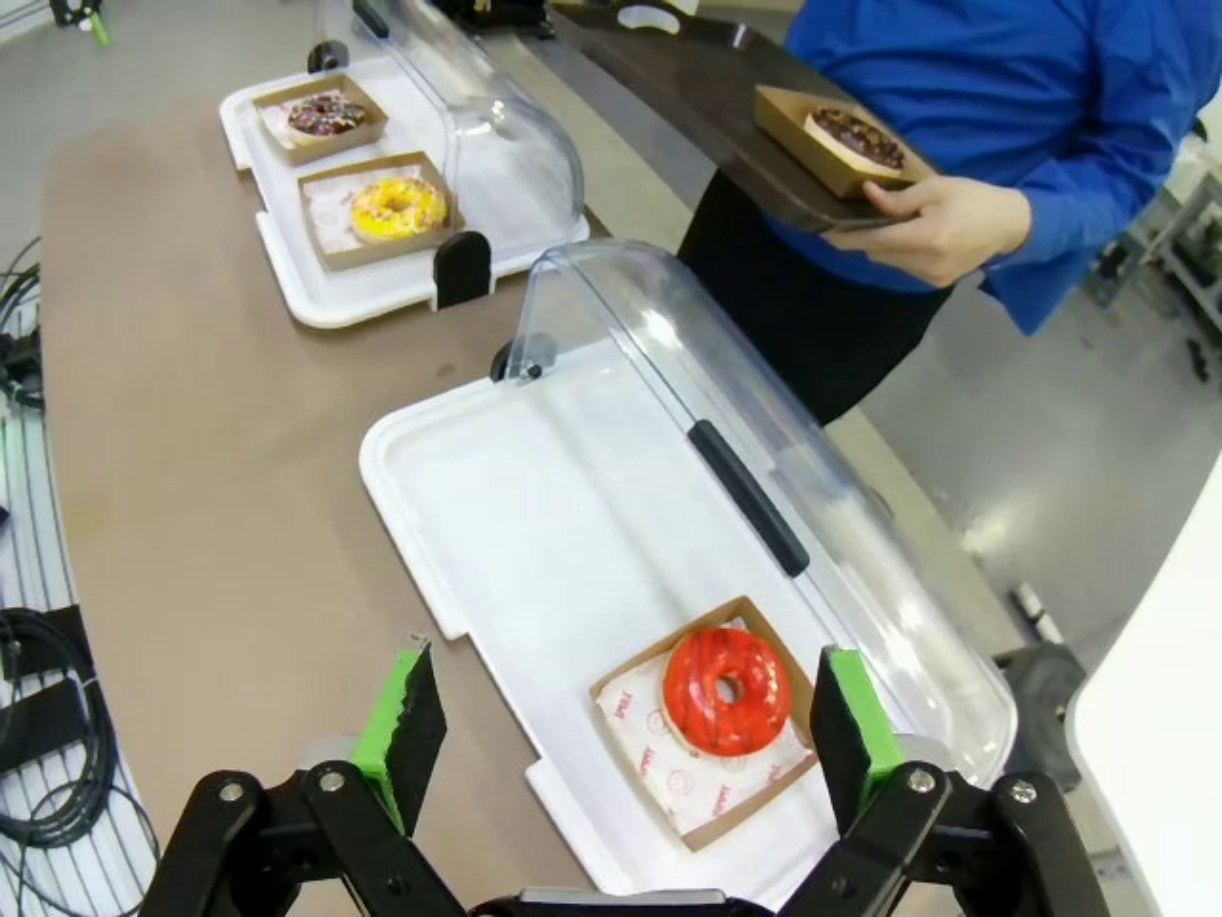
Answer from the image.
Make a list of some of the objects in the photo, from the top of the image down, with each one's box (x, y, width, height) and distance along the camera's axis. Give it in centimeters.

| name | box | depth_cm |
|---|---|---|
| clear plastic cover | [315, 0, 269, 260] | 58.7 |
| white tray | [220, 57, 370, 272] | 61.2 |
| brown cardboard box | [252, 75, 136, 91] | 68.8 |
| chocolate donut | [286, 92, 81, 49] | 66.4 |
| brown cardboard box | [298, 151, 168, 118] | 58.6 |
| yellow frosted donut | [351, 178, 96, 65] | 62.1 |
| clear plastic cover | [506, 241, 510, 542] | 41.5 |
| white tray | [359, 344, 493, 563] | 52.5 |
| red frosted donut | [663, 627, 127, 130] | 46.0 |

